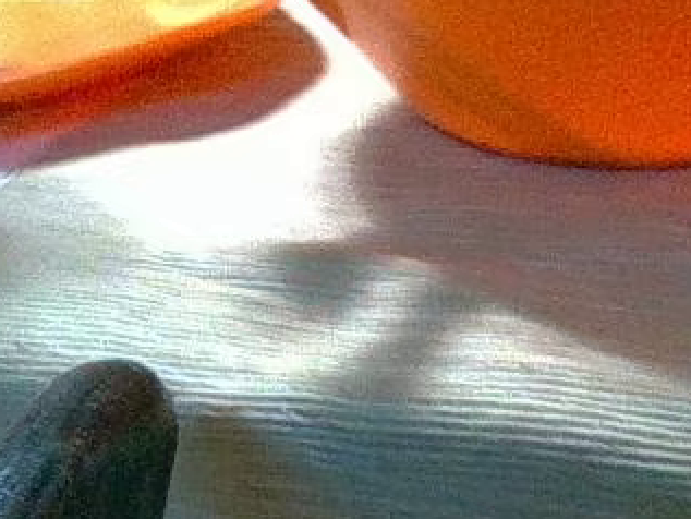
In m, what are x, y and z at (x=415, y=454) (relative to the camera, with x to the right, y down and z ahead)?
(0.009, 0.024, 0.107)

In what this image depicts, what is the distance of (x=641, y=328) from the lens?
0.121 m

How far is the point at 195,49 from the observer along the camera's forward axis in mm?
252

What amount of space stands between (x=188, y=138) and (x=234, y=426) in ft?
0.317

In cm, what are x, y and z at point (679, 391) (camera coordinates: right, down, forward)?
(4.2, 1.7, 10.7)

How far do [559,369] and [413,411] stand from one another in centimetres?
2.0

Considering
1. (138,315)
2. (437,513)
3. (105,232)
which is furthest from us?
(105,232)

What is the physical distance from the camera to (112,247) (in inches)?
5.98

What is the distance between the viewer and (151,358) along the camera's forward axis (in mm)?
123

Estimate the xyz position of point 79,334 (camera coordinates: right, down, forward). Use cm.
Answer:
(-3.9, 1.1, 12.9)

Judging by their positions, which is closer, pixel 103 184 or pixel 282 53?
pixel 103 184

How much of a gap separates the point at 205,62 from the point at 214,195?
85 millimetres

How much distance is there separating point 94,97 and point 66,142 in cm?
2.9

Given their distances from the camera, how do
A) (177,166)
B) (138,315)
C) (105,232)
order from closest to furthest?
(138,315)
(105,232)
(177,166)

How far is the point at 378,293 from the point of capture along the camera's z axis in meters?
0.133

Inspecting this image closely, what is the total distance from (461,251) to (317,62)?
0.111 m

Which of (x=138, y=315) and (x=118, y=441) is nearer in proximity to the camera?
(x=118, y=441)

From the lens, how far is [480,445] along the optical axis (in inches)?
4.11

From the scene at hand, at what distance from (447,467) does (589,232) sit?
5.9cm

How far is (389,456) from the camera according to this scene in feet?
0.356

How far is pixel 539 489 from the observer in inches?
4.05

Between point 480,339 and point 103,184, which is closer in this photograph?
point 480,339

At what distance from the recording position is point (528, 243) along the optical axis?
0.145 meters
